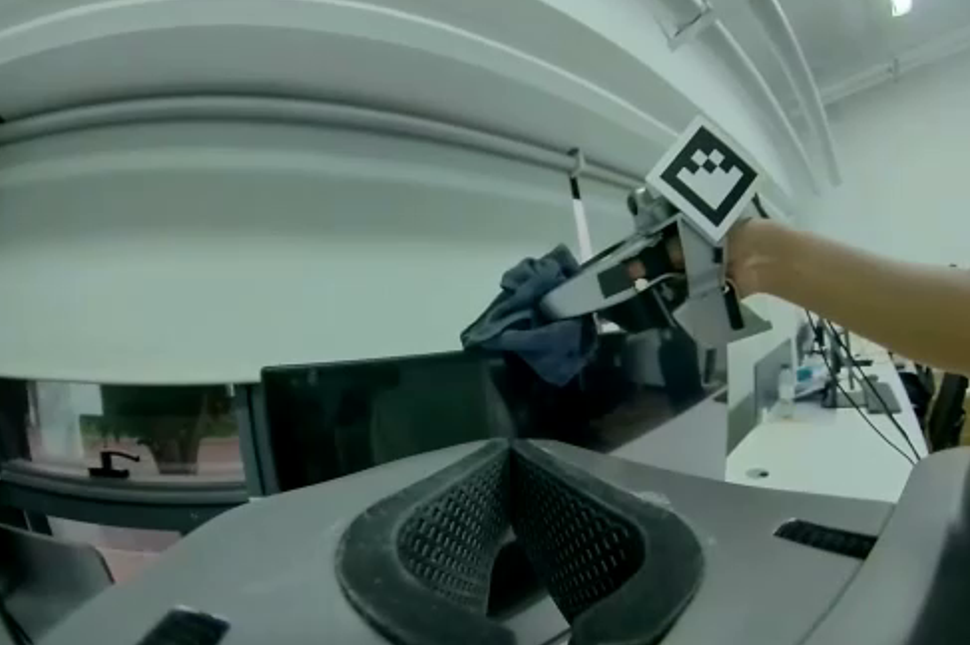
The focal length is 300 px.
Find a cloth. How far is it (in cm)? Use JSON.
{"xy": [554, 349], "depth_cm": 23.5}
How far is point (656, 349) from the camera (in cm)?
34.0
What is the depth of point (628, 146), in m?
0.920
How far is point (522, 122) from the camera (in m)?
0.775
